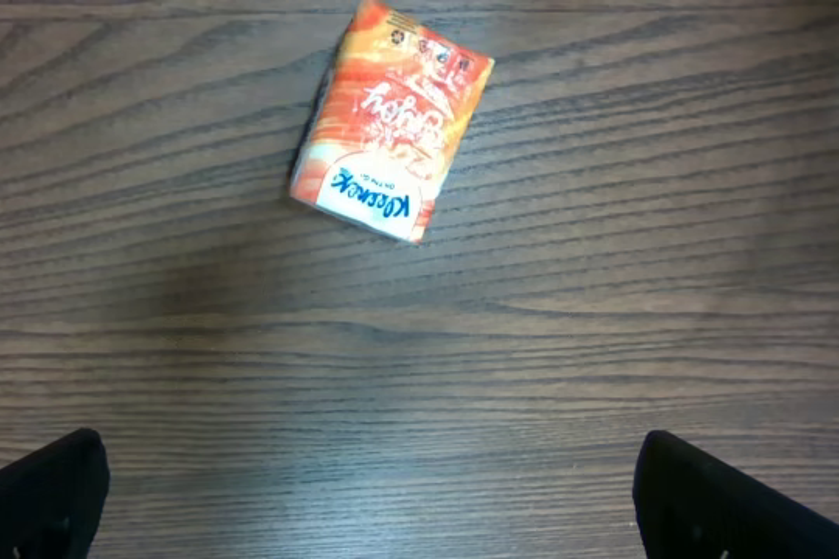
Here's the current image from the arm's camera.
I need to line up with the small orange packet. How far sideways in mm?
14 millimetres to the right.

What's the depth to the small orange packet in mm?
179 millimetres.

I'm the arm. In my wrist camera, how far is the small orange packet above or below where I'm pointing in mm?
53 millimetres up.

